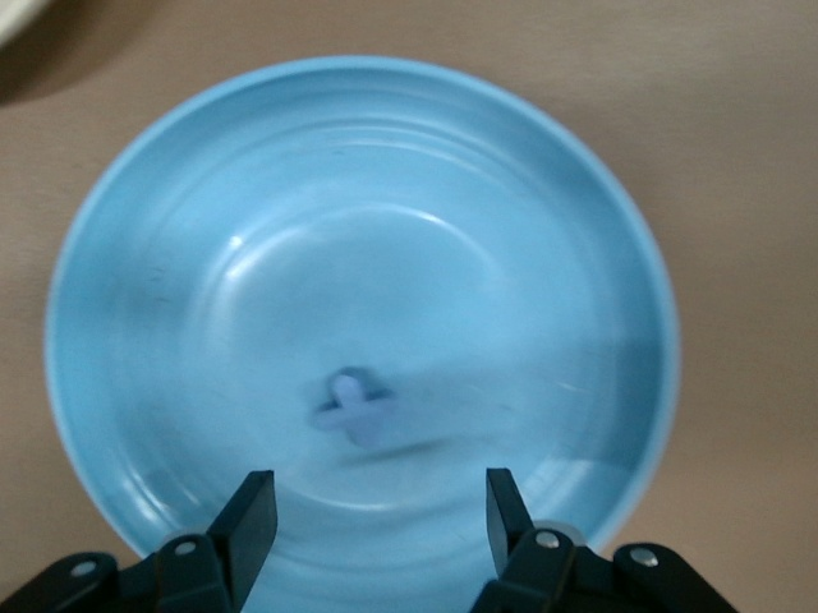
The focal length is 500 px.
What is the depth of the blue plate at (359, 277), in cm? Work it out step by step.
Actual size ≈ 19.7 cm
Edges: (46, 335), (676, 335)
Apparent size = 676 − 46 = 630 px
Distance = focal length × actual size / apparent size = 500 × 19.7 / 630 = 15.6 cm
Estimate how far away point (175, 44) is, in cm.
15.6
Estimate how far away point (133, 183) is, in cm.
14.6
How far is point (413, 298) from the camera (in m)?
0.173
